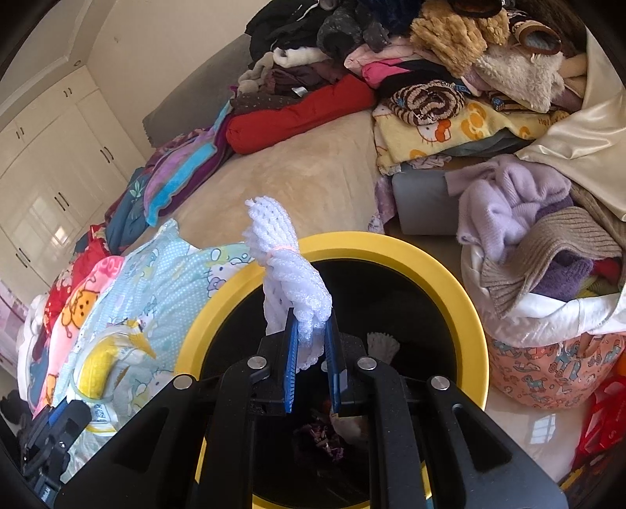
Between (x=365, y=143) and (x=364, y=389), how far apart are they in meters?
0.679

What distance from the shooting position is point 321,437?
0.925 feet

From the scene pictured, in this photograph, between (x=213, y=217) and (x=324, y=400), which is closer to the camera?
(x=324, y=400)

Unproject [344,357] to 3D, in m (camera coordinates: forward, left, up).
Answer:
(0.082, -0.012, -0.036)

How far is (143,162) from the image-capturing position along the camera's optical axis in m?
2.366

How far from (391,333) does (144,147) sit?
3223 millimetres

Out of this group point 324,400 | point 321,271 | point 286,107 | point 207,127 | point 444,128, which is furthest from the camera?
point 207,127

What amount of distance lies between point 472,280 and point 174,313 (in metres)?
0.444

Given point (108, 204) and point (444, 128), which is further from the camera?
point (108, 204)

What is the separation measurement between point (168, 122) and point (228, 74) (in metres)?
0.826

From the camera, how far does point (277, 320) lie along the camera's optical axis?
5.97 inches

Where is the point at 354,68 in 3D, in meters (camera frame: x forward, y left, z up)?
(0.552, -0.130, 0.570)

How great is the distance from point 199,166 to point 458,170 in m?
0.817

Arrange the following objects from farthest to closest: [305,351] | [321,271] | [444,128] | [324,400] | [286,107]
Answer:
1. [286,107]
2. [444,128]
3. [324,400]
4. [321,271]
5. [305,351]

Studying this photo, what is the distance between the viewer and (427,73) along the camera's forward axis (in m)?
0.436

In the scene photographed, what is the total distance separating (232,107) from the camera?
74.8 cm

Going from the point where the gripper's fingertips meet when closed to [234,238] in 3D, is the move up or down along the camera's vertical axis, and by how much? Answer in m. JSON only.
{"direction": "up", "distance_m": 0.068}

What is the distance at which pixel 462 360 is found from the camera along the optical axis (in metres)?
0.120

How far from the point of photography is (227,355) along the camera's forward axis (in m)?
0.239

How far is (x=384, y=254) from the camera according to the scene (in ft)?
0.674

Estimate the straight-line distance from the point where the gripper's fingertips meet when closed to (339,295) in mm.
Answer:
153

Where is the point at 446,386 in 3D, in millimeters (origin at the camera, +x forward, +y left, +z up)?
(62, -45, -43)

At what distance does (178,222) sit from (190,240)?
0.725 ft

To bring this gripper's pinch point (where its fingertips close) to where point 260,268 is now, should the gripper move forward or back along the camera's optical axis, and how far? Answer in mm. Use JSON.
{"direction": "forward", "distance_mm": 130}

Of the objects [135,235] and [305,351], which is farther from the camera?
[135,235]

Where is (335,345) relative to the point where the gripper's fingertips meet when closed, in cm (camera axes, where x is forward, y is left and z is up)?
(-4.1, -0.8, 0.3)

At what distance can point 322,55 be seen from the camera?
23.34 inches
